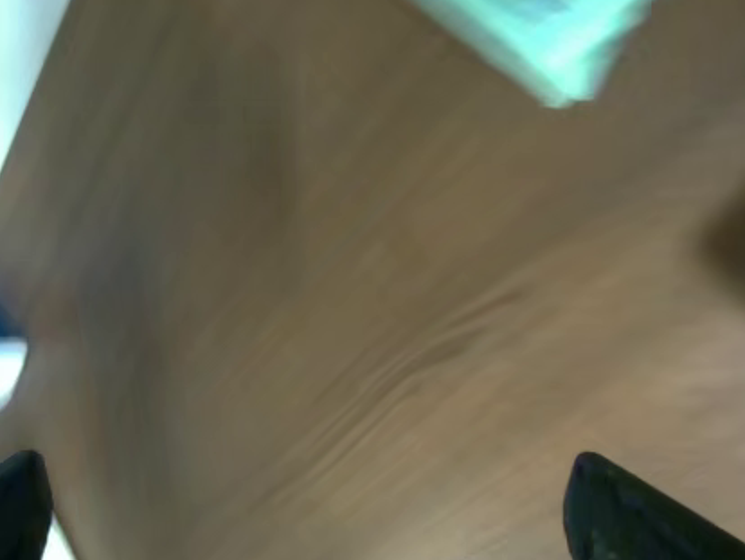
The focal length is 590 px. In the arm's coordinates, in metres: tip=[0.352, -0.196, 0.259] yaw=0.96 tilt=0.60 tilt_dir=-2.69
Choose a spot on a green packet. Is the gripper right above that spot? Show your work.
Green packet: at (544, 4)
Going straight down, the gripper lands at: (554, 271)
Gap right in the picture: about -0.011 m
Gap up in the picture: about 0.138 m
Picture right, in the arm's axes = (cos(yaw), sin(yaw)) = (cos(0.96), sin(0.96)) = (0.574, 0.819)
Picture up, in the arm's axes = (-sin(yaw), cos(yaw)) = (-0.819, 0.574)
Move = gap right * picture right + gap up * picture up = -0.011 * (0.574, 0.819) + 0.138 * (-0.819, 0.574) = (-0.119, 0.070) m
New position = tip + move = (0.352, -0.196) + (-0.119, 0.070) = (0.233, -0.126) m
Length of the move = sqrt((-0.119)^2 + 0.070^2) = 0.138 m
Lined up (within 0.02 m)? 0.138 >= 0.02, so no
